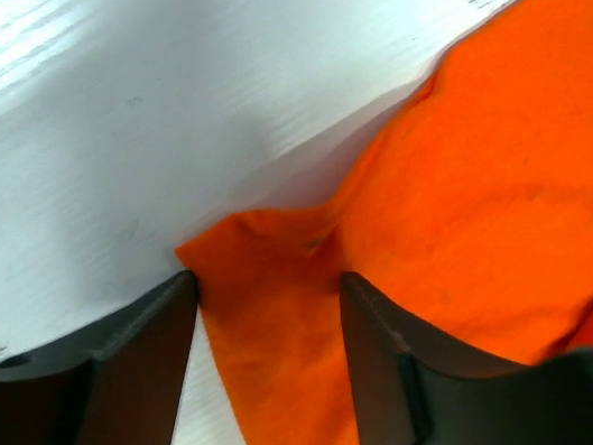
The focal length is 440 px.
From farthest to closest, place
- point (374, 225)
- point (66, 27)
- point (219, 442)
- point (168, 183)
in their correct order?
point (219, 442), point (374, 225), point (168, 183), point (66, 27)

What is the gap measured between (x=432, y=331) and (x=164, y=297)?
6.7 cm

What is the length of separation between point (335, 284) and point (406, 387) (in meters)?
0.08

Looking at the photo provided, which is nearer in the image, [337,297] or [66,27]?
[66,27]

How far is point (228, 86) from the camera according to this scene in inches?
4.71

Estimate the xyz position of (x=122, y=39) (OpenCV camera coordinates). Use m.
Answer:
(-0.043, -0.045, 0.107)

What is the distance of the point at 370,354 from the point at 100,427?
2.29 inches

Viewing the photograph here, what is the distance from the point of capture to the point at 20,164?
11.1 cm

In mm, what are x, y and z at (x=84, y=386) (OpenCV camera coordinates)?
(-32, 25, 64)

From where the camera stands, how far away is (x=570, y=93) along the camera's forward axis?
157 mm

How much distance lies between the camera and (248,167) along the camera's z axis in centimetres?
13.2

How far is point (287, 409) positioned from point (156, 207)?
0.10m

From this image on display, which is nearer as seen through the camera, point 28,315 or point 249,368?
point 28,315

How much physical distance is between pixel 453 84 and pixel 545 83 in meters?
0.04

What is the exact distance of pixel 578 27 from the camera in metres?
0.15

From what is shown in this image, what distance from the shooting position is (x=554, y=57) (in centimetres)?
14.9

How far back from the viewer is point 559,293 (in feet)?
0.67

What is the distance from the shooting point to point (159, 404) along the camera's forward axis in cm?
10.5

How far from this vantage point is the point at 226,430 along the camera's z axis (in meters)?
0.18

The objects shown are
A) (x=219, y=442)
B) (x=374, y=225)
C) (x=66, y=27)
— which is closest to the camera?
(x=66, y=27)

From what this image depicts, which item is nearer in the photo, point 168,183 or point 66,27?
point 66,27

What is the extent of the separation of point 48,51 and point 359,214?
3.96 inches

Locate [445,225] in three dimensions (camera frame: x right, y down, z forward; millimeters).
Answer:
(55, 1, 164)
